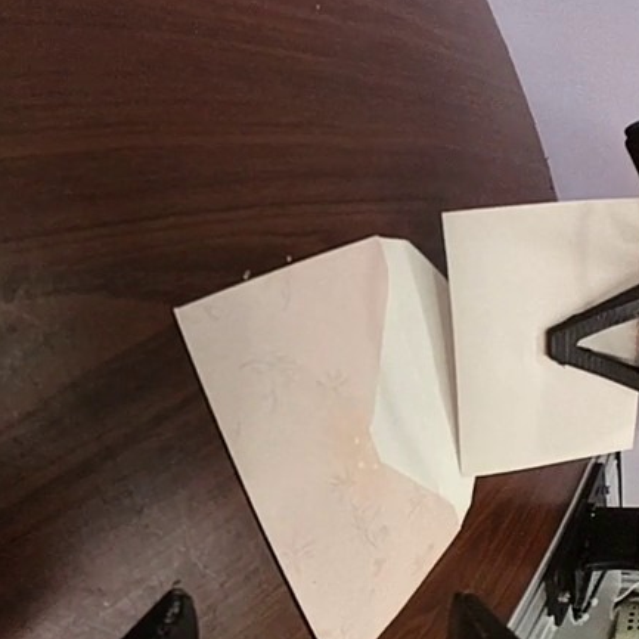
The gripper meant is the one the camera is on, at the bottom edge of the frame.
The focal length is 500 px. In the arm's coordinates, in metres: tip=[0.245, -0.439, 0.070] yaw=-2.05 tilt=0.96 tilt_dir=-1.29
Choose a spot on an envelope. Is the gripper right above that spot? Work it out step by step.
Envelope: at (322, 356)
Going straight down, the gripper lands at: (170, 562)
Gap right in the image ≈ 0.061 m
Gap up in the image ≈ 0.071 m
Image right, in the arm's axes = (cos(yaw), sin(yaw)) = (cos(-2.05), sin(-2.05)) = (-0.461, -0.887)
Image up, in the arm's axes = (-sin(yaw), cos(yaw)) = (0.887, -0.461)
Move = gap right × image right + gap up × image up = 0.061 × (-0.461, -0.887) + 0.071 × (0.887, -0.461) = (0.035, -0.087) m
New position = tip + move = (0.245, -0.439) + (0.035, -0.087) = (0.280, -0.526) m
Length of the move = √(0.035² + (-0.087)²) = 0.094 m
Lined up (within 0.02 m)? 0.094 ≥ 0.02, so no
